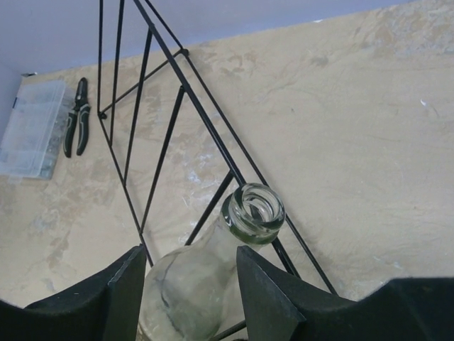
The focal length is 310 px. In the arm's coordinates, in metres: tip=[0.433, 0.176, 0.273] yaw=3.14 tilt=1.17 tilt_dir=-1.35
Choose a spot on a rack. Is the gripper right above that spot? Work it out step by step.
Rack: at (235, 174)
Spot straight below the gripper: (294, 277)
Error right in the image ~ 0.010 m (as if seen from straight overhead; perspective puts the point's pixel left of the landing spot)
Error up in the image ~ 0.053 m
Image right, in the arm's axes = (cos(yaw), sin(yaw)) = (cos(3.14), sin(3.14)) = (-1.000, 0.002)
Image up, in the arm's axes = (-sin(yaw), cos(yaw)) = (-0.002, -1.000)
Move = error right * image right + error up * image up = 0.010 * (-1.000, 0.002) + 0.053 * (-0.002, -1.000) = (-0.010, -0.053) m
New position = tip + move = (0.433, 0.176) + (-0.010, -0.053) = (0.423, 0.123) m
Distance to move = sqrt((-0.010)**2 + (-0.053)**2) = 0.054 m
Lined up (within 0.02 m)? 0.054 >= 0.02, so no
